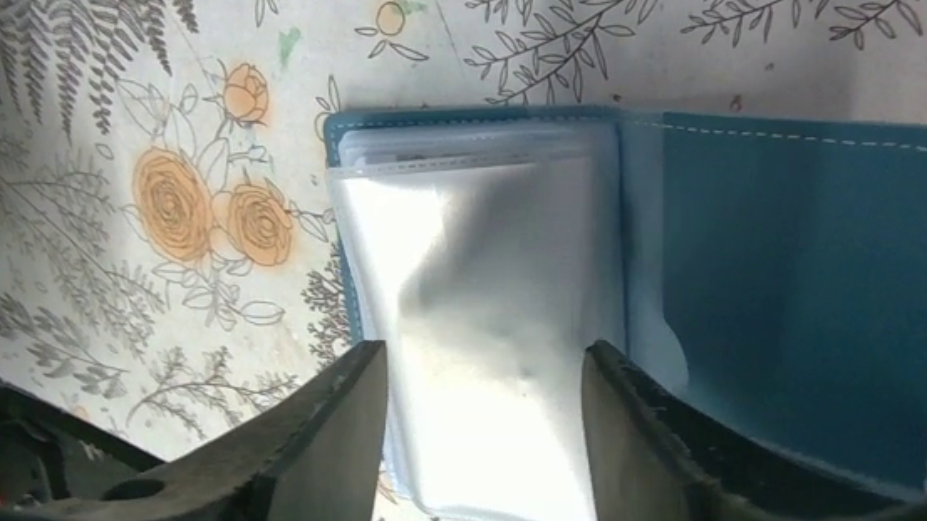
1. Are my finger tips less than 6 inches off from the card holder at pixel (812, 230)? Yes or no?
Yes.
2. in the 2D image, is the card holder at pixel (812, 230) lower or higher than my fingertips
Higher.
